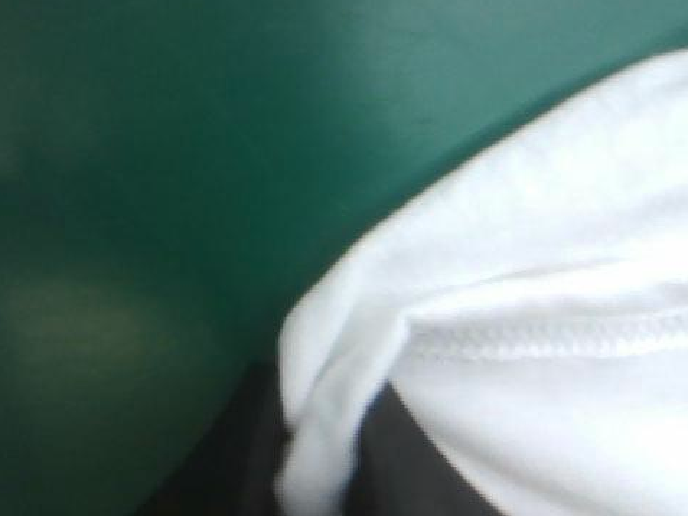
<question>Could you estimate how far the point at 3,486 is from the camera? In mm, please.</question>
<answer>Roughly 122 millimeters.</answer>
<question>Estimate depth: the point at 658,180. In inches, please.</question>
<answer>Roughly 4.2 inches.</answer>
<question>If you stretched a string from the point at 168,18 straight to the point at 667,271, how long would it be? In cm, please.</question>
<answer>Roughly 8.4 centimeters.</answer>
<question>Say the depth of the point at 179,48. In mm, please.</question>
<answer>Roughly 95 millimeters.</answer>
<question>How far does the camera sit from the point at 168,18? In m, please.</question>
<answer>Roughly 0.093 meters.</answer>
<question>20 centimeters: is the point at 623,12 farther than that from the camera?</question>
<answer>No.</answer>
